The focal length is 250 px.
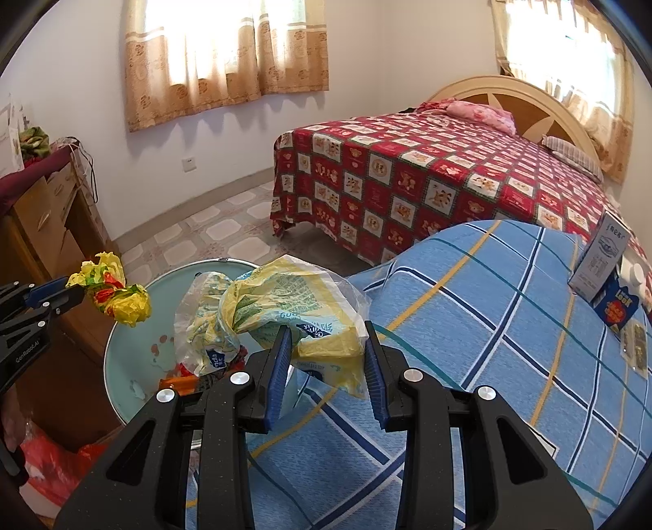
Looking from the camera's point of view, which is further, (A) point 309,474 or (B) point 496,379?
(B) point 496,379

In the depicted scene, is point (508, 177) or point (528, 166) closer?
point (508, 177)

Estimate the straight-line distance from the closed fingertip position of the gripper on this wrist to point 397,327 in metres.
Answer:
0.094

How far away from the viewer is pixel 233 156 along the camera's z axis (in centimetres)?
160.8

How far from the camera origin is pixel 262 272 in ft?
0.455

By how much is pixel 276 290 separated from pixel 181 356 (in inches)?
3.63

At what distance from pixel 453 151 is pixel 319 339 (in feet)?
2.746

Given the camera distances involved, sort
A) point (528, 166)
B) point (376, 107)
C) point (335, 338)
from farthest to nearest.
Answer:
point (376, 107)
point (528, 166)
point (335, 338)

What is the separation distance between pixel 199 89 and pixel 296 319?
64.32 inches

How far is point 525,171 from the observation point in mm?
635

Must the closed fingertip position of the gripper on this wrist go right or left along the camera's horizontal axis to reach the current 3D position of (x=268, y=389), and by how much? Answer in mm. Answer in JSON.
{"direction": "left", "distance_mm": 18}

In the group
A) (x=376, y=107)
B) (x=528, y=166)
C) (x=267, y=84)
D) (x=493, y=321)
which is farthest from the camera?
(x=376, y=107)

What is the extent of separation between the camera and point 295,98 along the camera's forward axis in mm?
1667

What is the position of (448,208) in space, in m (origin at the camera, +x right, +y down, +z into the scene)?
(0.332, -0.156, 0.590)

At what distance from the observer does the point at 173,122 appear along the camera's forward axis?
3.775ft

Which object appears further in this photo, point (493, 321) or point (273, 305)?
point (493, 321)

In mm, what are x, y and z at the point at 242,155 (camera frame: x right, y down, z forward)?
(-589, -827, 1652)

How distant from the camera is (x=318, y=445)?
0.140 meters

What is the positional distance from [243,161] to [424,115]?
1351 mm

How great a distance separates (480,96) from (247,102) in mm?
2060

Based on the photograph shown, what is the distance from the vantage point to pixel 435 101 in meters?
1.938

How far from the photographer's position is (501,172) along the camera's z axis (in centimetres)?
55.8

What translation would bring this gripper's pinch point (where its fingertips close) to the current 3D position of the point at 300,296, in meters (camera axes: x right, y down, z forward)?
(-0.012, -0.022, 0.000)

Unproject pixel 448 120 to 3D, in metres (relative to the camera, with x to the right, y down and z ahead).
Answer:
(0.882, -1.031, 1.379)

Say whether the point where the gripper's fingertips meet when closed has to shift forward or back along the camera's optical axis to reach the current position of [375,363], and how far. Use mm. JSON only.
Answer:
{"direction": "back", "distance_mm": 45}

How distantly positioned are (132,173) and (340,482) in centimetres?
169.4

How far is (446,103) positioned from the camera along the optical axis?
67.89 inches
